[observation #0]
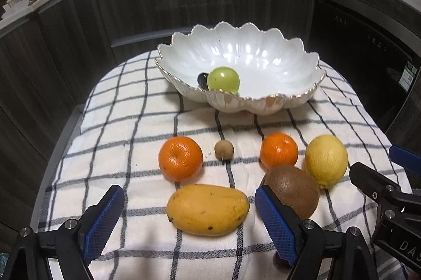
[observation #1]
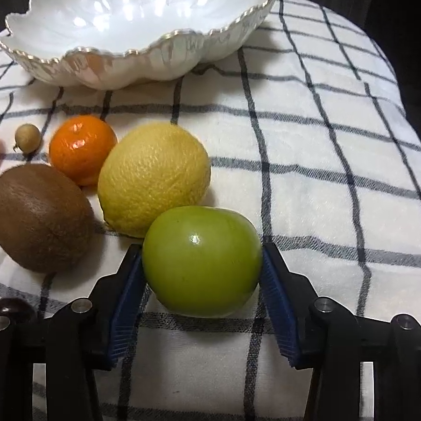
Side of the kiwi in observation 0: right.
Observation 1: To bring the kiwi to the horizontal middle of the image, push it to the right.
